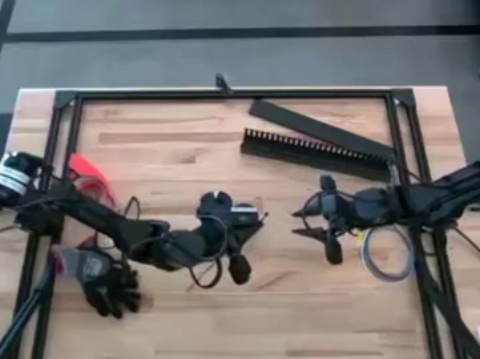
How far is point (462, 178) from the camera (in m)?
0.77
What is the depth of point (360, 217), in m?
0.86
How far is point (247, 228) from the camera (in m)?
0.86
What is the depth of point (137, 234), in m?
0.77
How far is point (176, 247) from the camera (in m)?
0.71
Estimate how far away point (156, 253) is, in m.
0.75
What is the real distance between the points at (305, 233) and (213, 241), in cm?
24.6
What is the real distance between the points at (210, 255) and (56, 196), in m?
0.30
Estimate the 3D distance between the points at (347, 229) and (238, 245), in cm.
24.5
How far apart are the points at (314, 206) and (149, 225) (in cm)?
36.4
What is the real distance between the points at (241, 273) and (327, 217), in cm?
21.3
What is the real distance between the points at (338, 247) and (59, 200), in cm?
54.0
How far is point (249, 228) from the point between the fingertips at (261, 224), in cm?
3.3
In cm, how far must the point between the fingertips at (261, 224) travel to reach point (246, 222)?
3.3
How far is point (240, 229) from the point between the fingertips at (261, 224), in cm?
4.6
